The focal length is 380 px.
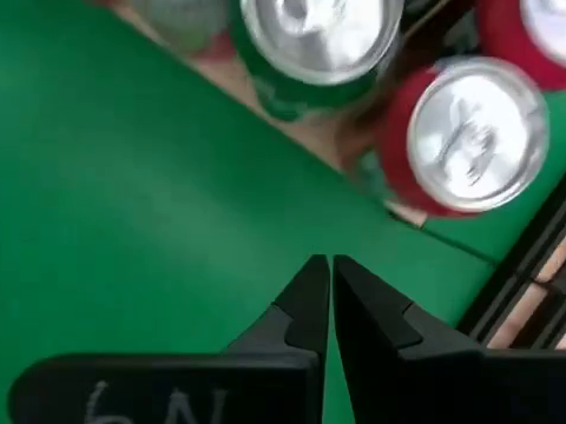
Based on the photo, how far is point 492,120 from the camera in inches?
5.40

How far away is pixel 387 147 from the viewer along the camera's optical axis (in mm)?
149

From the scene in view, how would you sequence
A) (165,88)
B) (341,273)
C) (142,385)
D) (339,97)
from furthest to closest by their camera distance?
(165,88) > (339,97) > (341,273) > (142,385)

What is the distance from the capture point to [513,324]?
0.320 m

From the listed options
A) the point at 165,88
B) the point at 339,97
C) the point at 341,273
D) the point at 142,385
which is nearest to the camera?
the point at 142,385

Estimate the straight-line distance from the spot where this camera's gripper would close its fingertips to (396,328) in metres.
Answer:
0.045

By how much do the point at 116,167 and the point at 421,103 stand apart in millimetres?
242

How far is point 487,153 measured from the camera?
13.9 cm

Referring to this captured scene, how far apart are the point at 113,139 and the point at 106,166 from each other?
2.2 centimetres

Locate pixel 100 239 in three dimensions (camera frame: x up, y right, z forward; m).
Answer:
(-0.022, -0.142, 0.306)

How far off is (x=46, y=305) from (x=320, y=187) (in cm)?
23.6

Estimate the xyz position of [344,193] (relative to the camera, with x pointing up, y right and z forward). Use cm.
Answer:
(1.5, 5.0, 30.8)

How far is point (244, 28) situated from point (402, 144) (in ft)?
0.232

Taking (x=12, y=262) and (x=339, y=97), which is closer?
(x=339, y=97)

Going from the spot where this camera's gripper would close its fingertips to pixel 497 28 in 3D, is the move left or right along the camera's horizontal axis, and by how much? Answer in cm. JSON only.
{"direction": "right", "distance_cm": 6.7}

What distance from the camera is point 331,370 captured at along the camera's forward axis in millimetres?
328

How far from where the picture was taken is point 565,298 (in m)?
0.312

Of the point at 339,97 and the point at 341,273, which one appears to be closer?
the point at 341,273

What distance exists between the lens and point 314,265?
9.3 centimetres

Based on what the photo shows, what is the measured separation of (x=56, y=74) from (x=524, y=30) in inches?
11.87

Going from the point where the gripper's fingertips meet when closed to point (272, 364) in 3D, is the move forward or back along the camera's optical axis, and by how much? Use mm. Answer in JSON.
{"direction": "back", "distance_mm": 73}

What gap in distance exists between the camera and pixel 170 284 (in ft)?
1.026

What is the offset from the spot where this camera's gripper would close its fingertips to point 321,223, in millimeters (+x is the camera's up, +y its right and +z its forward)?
(9, 16, 202)

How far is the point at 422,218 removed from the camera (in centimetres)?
27.2

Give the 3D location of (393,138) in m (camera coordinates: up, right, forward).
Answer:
(0.028, 0.042, 0.145)

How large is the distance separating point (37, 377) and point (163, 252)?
282 millimetres

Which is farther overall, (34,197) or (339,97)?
(34,197)
